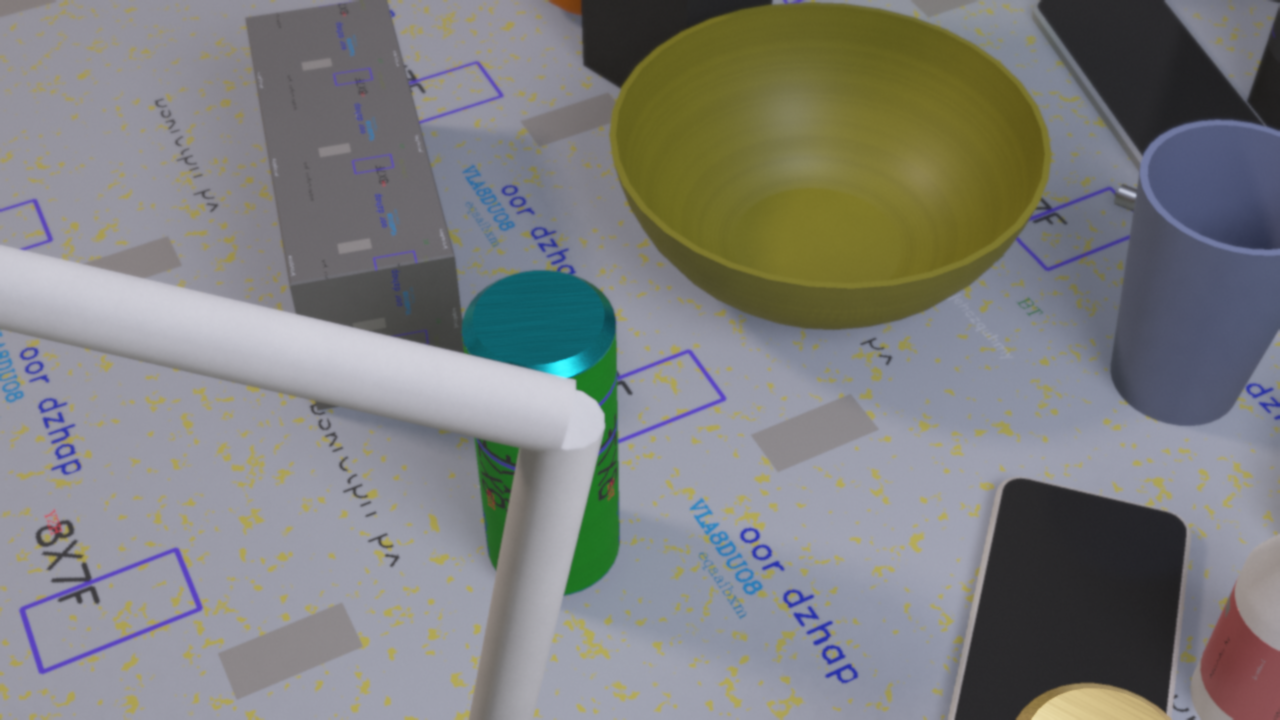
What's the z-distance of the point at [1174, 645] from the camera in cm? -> 62.3 cm
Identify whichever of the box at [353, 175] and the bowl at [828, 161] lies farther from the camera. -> the bowl
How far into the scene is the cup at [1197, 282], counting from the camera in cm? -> 63.6 cm
